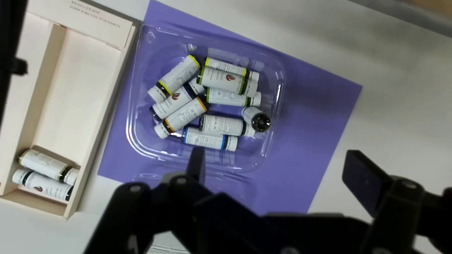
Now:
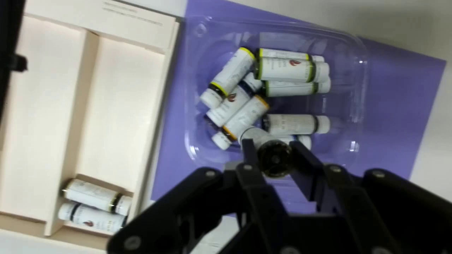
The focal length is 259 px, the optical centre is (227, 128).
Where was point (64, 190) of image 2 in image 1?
[19, 158]
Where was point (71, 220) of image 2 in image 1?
[23, 184]
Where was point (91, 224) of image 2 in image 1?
[41, 189]
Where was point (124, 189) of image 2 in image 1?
[73, 162]
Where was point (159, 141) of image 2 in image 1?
[110, 125]
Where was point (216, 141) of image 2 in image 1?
[156, 130]
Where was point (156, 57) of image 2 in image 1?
[114, 52]
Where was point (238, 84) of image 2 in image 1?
[183, 85]
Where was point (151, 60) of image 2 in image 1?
[109, 54]
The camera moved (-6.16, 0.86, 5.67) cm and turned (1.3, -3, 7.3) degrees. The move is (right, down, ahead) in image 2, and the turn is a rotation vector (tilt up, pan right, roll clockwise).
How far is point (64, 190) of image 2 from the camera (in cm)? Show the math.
Match in image 1: (19, 158)
Lens distortion: small
With the camera's turn undone = (19, 158) rotated by (-1.3, 3, -7.3) degrees = (45, 187)
Disparity in x = 45 − 64 = -19 px
Pixels from centre = 45 − 227 = -182 px
Depth = (focal length × move right − pixels from centre × move ahead) / disparity = (259 × (-6.16) − (-182) × 5.67) / (-19) = (-1595.44 − (-1031.94)) / (-19) = -563.5 / (-19) = 29.7 cm
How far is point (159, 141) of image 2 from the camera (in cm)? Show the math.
Match in image 1: (110, 125)
Lens distortion: small
With the camera's turn undone = (110, 125) rotated by (-1.3, 3, -7.3) degrees = (127, 145)
Disparity in x = 127 − 159 = -32 px
Pixels from centre = 127 − 227 = -100 px
Depth = (focal length × move right − pixels from centre × move ahead) / disparity = (259 × (-6.16) − (-100) × 5.67) / (-32) = (-1595.44 − (-567)) / (-32) = -1028.44 / (-32) = 32.1 cm
